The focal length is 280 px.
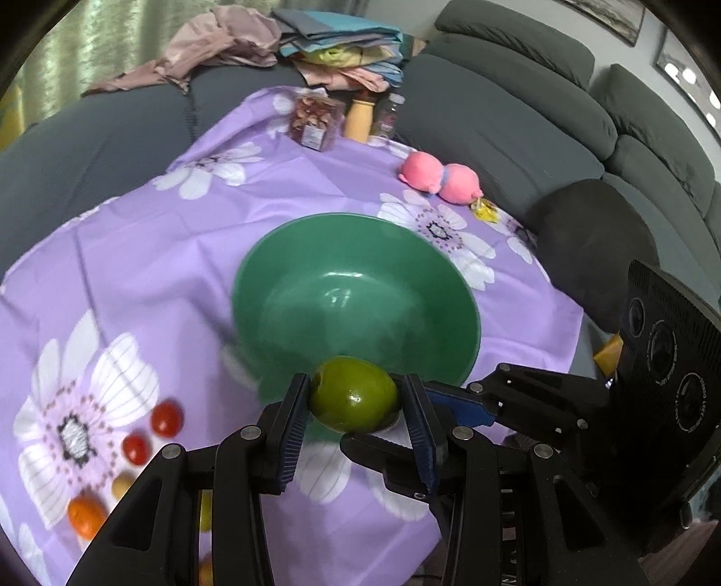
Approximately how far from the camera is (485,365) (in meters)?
0.296

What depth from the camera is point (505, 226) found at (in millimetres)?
580

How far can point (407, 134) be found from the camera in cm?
62.2

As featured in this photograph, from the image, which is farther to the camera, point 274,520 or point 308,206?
point 308,206

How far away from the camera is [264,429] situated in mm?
78

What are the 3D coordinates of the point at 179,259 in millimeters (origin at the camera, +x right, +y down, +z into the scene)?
(-206, -57, 266)

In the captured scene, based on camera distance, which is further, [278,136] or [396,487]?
[278,136]

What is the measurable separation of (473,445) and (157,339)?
0.251m

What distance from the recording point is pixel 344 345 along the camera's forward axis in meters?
0.267

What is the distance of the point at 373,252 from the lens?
0.295 meters

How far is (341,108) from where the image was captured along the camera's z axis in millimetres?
475

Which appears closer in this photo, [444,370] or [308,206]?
[444,370]

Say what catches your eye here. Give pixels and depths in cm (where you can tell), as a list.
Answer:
- round green plastic bowl (271,271): 24.9 cm
- small orange citrus (86,515)
- pale round fruit (122,487)

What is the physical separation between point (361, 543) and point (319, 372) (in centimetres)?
14.6

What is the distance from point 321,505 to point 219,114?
63.4 cm

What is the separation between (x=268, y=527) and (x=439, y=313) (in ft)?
0.819

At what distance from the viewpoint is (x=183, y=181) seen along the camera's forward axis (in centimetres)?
36.0

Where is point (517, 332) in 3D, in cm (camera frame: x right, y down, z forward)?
(22.6, 3.3, 35.2)
